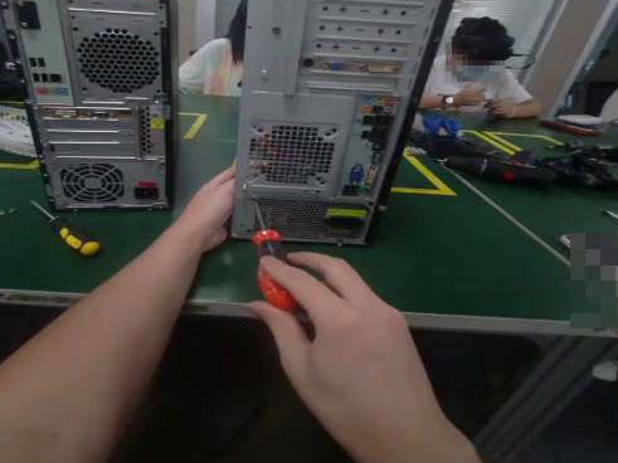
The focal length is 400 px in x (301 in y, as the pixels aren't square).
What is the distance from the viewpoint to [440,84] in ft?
4.95

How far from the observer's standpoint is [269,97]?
14.58 inches

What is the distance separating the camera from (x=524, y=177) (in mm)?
789

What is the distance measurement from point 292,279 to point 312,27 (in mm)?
288

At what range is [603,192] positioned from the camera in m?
0.82

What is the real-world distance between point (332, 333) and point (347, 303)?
25mm

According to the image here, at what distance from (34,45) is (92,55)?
0.191 ft

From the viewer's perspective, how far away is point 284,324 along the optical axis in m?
0.29

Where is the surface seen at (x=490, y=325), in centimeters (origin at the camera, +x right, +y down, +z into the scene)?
(18.7, 12.6, 48.7)

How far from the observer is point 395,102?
0.39 meters

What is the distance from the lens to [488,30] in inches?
50.48

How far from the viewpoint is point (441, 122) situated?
3.571 ft

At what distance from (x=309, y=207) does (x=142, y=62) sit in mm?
297

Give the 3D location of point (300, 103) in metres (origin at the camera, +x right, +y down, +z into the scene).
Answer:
(-0.007, -0.171, 0.379)

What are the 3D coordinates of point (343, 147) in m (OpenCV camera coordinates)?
(0.037, -0.121, 0.423)

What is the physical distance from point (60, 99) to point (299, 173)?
30.0 cm

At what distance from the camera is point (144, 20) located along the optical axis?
0.36m
